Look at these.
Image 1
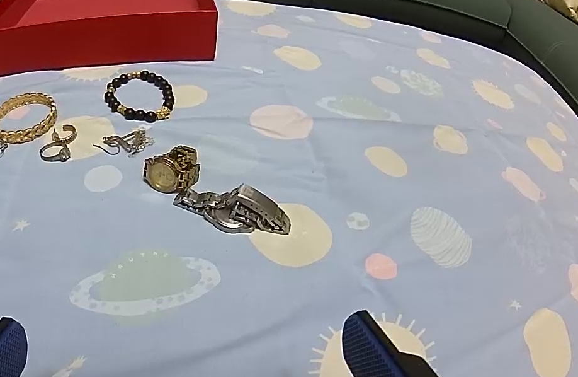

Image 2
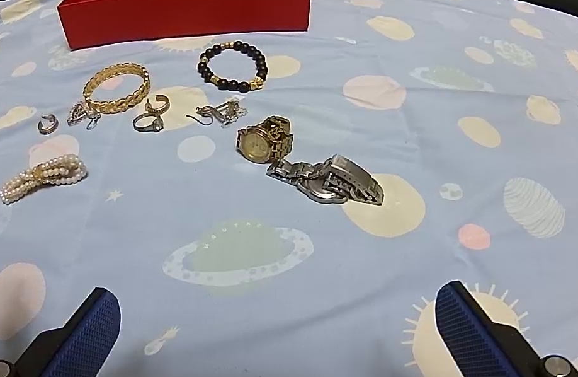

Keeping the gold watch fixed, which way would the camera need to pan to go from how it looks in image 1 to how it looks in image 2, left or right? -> left
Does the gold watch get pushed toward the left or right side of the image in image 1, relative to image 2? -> left
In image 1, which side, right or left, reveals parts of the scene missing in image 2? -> right
